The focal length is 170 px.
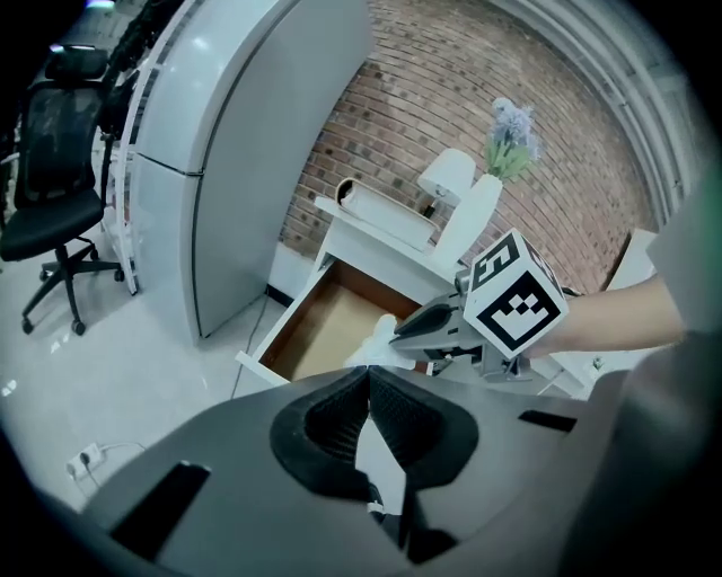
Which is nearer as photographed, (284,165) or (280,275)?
(284,165)

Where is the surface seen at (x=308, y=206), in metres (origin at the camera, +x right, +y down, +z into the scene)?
(-0.284, -0.413, 0.815)

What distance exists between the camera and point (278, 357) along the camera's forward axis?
0.312 m

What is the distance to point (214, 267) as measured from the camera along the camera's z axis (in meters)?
0.492

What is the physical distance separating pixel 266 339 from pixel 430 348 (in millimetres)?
233

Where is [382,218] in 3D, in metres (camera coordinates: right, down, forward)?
(0.028, -0.099, 0.236)

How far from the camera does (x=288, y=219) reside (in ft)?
2.805

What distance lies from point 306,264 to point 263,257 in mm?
231

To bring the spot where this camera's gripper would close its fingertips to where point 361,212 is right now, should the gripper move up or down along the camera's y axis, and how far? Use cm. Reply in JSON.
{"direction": "up", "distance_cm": 15.9}

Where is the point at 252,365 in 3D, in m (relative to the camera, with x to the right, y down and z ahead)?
(-0.132, 0.094, 0.170)

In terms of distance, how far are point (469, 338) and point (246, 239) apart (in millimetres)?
769

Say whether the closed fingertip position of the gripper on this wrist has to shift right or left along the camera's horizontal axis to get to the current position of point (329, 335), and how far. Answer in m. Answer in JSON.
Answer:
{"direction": "left", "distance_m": 0.085}

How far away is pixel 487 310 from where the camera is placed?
0.355 ft

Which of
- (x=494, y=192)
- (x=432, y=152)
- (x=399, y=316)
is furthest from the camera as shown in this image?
(x=432, y=152)

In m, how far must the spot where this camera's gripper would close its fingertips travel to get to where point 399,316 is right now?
0.378

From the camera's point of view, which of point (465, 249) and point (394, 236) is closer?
point (394, 236)

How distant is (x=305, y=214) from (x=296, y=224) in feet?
0.256

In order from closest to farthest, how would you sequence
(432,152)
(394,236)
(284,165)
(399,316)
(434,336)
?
1. (434,336)
2. (394,236)
3. (399,316)
4. (284,165)
5. (432,152)

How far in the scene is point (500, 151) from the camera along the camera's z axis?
226 millimetres

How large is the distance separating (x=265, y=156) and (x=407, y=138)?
609 mm

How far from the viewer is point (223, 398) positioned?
1.572 feet

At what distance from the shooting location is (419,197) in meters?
0.727

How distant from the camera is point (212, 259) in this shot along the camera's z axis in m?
0.467

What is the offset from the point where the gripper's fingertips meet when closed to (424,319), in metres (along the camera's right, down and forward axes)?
(0.076, -0.007, 0.114)

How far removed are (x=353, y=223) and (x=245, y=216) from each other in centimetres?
53.2

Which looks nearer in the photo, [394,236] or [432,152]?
[394,236]

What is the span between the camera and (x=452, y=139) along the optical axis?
0.585 metres
